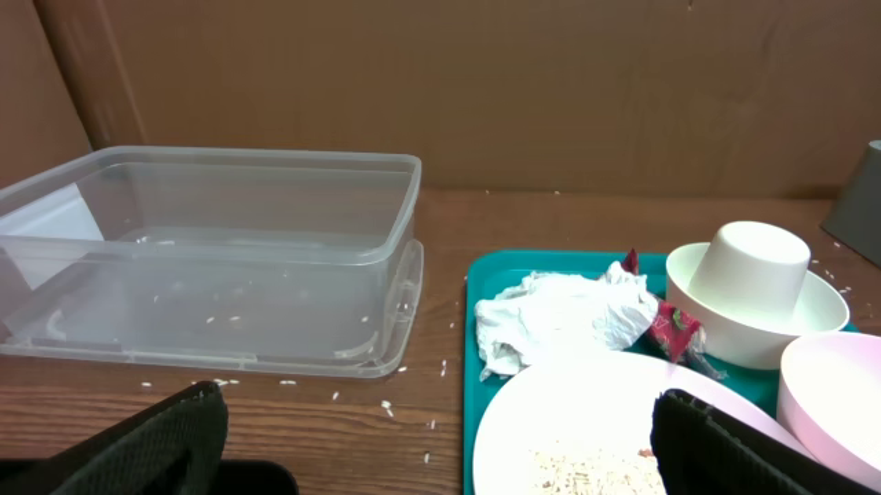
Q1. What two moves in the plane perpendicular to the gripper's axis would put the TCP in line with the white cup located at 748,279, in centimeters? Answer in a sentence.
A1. The alignment correction needed for the white cup located at 748,279 in the gripper frame is 21.3 centimeters right and 8.3 centimeters down.

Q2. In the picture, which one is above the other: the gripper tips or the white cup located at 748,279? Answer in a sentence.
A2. The white cup located at 748,279 appears above the gripper tips in the picture.

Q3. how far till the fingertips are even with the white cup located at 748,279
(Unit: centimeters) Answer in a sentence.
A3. The remaining forward travel before the fingers are even with the white cup located at 748,279 is 19.7 centimeters.

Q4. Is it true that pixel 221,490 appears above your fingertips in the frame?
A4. No.

